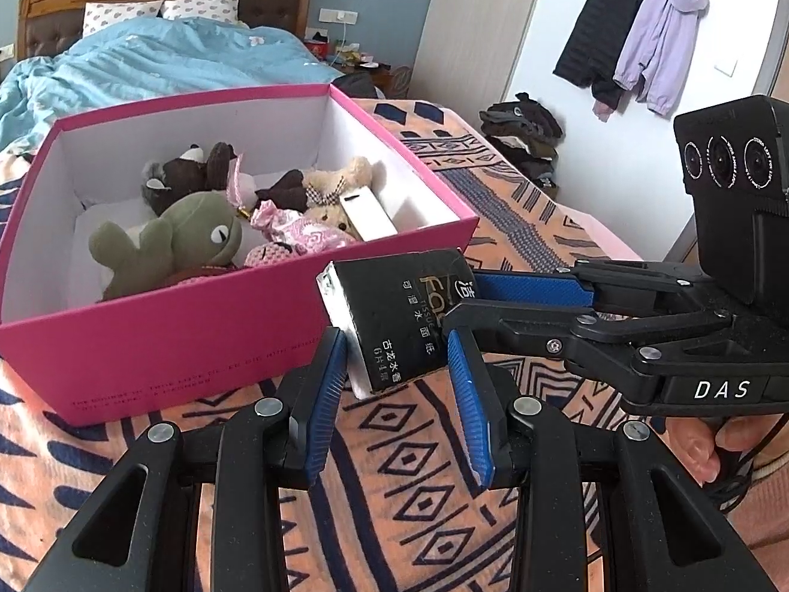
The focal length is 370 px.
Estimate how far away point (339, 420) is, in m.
0.207
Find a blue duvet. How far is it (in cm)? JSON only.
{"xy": [157, 60], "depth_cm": 96.5}
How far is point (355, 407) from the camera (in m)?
0.216
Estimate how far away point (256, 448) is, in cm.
6.3
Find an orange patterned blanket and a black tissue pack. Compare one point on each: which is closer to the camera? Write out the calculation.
Orange patterned blanket: pixel (410, 474), depth ≈ 18.9 cm
Black tissue pack: pixel (397, 312), depth ≈ 12.1 cm
Depths: 12.1 < 18.9
Closer: black tissue pack
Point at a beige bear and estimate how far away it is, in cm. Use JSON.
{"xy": [337, 180], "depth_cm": 30.5}
